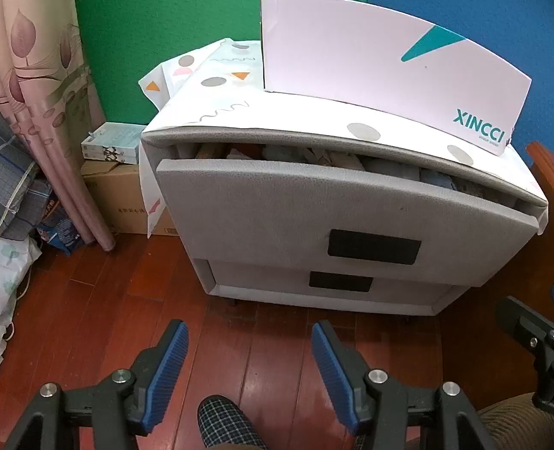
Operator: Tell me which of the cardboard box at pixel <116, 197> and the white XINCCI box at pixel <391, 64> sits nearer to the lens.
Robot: white XINCCI box
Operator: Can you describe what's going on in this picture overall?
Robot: A grey cabinet with two drawers stands on a reddish-brown wooden floor, its upper drawer pulled partly open, with a patterned cloth and a white box on top. Behind it the wall is green and blue, and a pinkish curtain hangs on the left near some boxes and bags. Black gripper parts with blue pads reach in from the bottom, and someone's checked shoe or slipper shows between them.
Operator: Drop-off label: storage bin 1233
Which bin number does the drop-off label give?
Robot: The label gives storage bin 1233.
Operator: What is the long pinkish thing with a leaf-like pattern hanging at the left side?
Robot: A curtain
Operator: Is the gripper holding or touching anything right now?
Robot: No, the gripper is open and isn't holding or touching anything.
